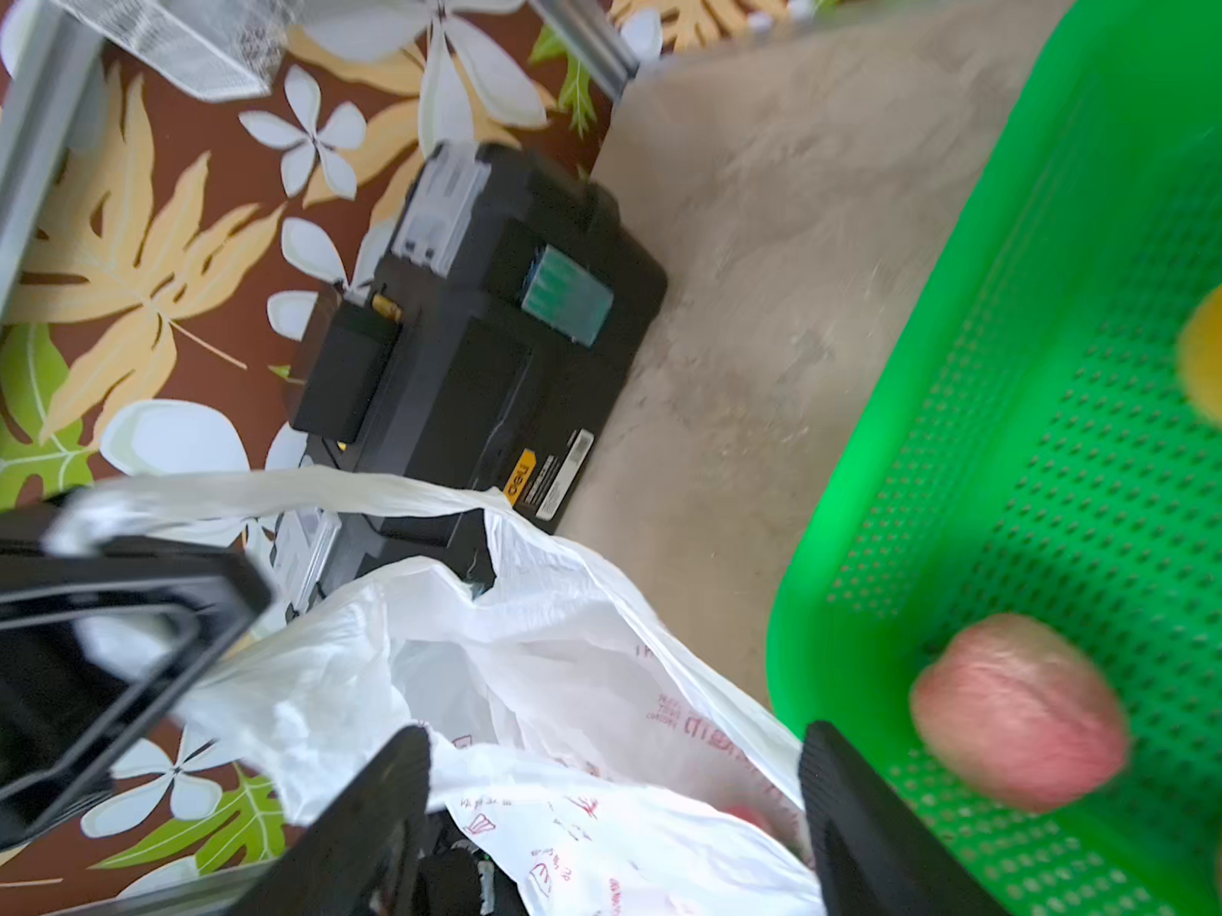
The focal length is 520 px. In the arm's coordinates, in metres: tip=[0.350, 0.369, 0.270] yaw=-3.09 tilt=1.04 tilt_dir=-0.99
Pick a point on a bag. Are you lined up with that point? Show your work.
Bag: at (309, 705)
Where the gripper would land if lowered vertically: (911, 711)
Gap right in the image ≈ -0.101 m
Gap up in the image ≈ 0.005 m
Image right, in the arm's axes = (cos(yaw), sin(yaw)) = (cos(-3.09), sin(-3.09)) = (-0.999, -0.052)
Image up, in the arm's axes = (-sin(yaw), cos(yaw)) = (0.052, -0.999)
Move = gap right × image right + gap up × image up = -0.101 × (-0.999, -0.052) + 0.005 × (0.052, -0.999) = (0.101, 0.000) m
New position = tip + move = (0.350, 0.369) + (0.101, 0.000) = (0.451, 0.369) m
Length of the move = √(0.101² + 0.000²) = 0.101 m
Lined up (within 0.02 m)? 0.101 ≥ 0.02, so no
